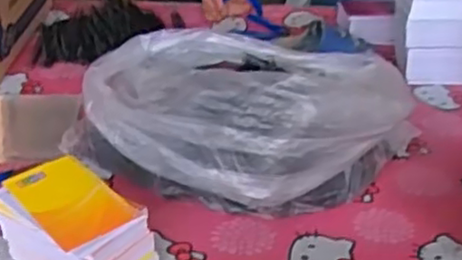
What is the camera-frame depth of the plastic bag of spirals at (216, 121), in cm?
84.5
